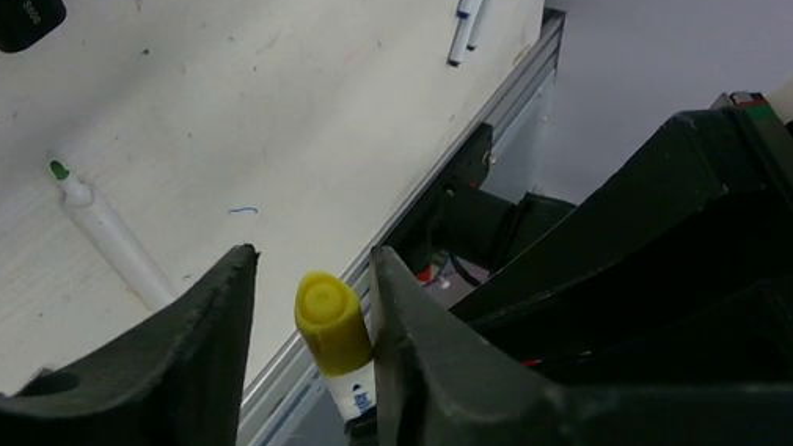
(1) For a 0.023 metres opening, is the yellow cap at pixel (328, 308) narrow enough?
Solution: Yep
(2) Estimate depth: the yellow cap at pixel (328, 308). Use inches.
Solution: 4.5
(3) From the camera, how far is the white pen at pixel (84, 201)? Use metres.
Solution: 0.225
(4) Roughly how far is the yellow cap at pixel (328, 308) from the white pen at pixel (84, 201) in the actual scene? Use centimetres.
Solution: 14.6
